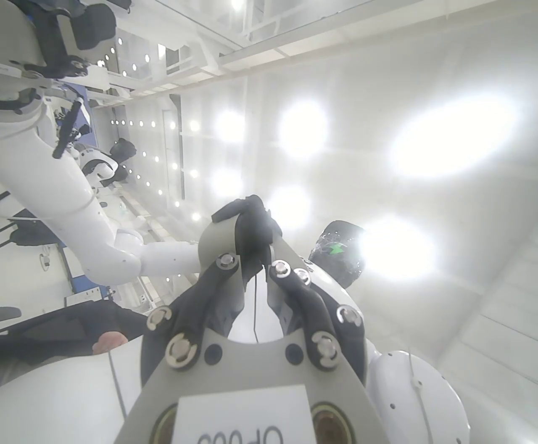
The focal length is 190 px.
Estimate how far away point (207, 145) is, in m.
5.629
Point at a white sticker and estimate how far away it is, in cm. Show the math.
Position in the image: (275, 415)
Endpoints: (176, 414), (310, 414)
Apparent size = 310 − 176 = 134 px
True size ≈ 3.4 cm
Depth = focal length × true size / apparent size = 190 × 3.4 / 134 = 4.8 cm
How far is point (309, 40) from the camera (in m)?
3.861
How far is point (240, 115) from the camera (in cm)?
498.8
